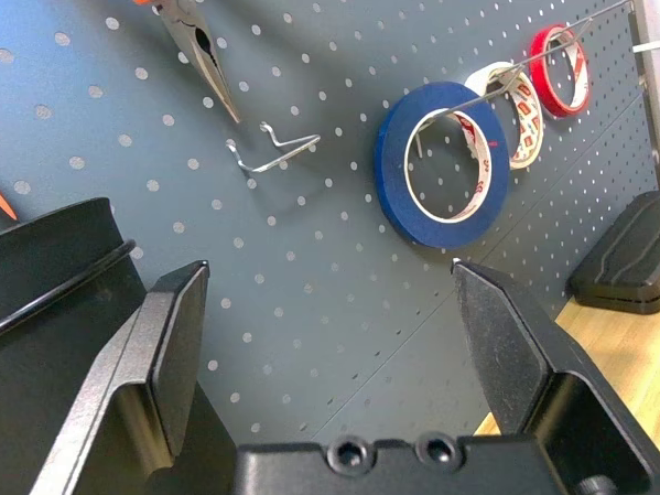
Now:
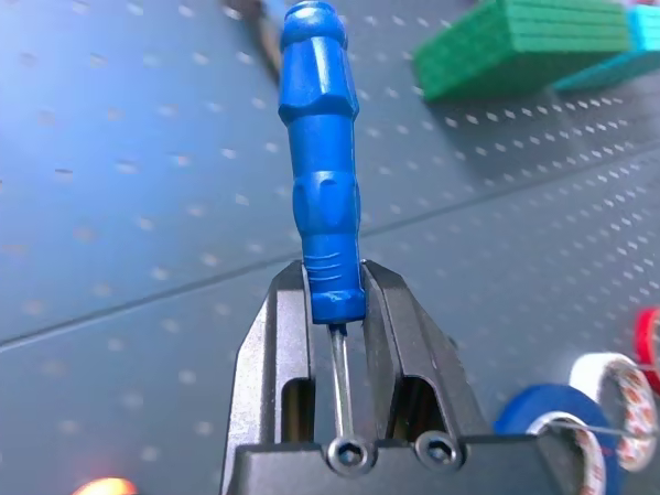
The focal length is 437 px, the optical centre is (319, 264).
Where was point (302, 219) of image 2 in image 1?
out of view
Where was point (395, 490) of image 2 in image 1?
on the gripper
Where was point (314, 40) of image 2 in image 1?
out of view
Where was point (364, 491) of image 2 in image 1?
on the gripper
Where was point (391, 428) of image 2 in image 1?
on the gripper
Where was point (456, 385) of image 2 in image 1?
on the gripper
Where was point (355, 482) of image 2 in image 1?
on the gripper
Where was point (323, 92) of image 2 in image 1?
out of view
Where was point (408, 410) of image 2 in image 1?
on the gripper
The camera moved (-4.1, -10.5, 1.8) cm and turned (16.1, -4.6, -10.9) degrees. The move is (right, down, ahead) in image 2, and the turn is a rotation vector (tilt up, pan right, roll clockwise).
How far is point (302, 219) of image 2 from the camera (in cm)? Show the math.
In image 1: out of view, so can't triangulate
Estimated depth: about 11.9 cm
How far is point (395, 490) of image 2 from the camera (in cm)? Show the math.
In image 1: it moves with the camera, so can't triangulate
Estimated depth: about 5.8 cm
